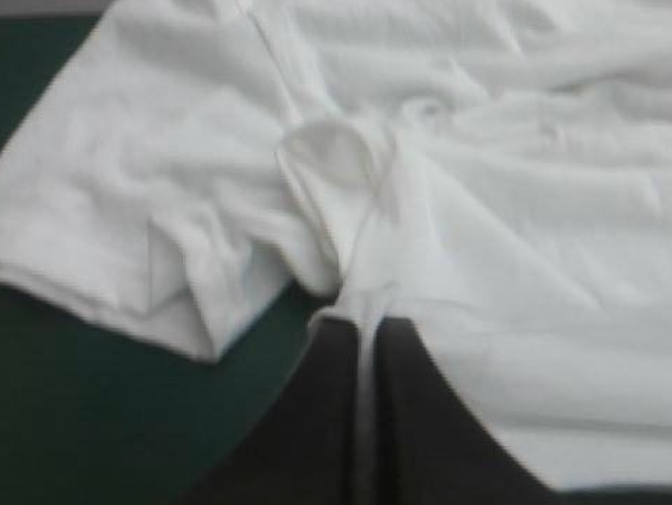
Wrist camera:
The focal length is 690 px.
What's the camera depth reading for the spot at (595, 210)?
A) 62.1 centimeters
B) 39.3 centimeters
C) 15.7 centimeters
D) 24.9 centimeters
D)
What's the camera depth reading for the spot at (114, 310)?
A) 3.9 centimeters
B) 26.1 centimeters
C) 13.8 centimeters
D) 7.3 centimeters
B)
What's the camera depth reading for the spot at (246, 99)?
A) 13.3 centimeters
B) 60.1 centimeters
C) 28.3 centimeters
C)
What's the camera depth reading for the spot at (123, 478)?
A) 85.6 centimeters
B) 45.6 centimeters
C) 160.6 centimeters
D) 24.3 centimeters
D)
